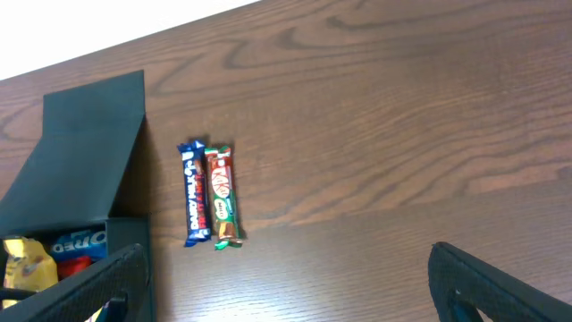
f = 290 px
1. What's the straight-line gap from fingertip to the dark blue packet located at (191,150)?
0.352 m.
2. Would the hand remain short of the lid following a 0.6 m forward move along its axis?
No.
3. hmm, the lid... left of my hand or right?
Left.
